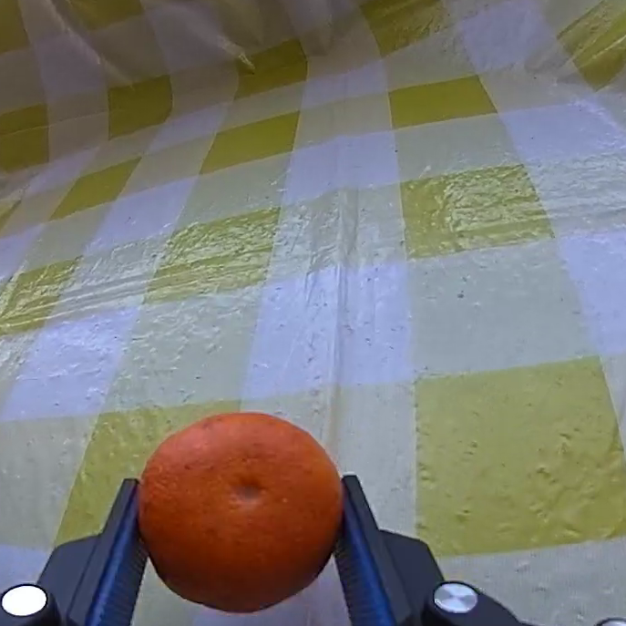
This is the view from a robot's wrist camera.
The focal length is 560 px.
### Width across the orange @ column 237, row 495, please.
A: 0.020 meters
B: 0.039 meters
B: 0.039 meters

### Estimate depth: the orange @ column 237, row 495.
A: 0.047 meters
B: 0.100 meters
B: 0.100 meters

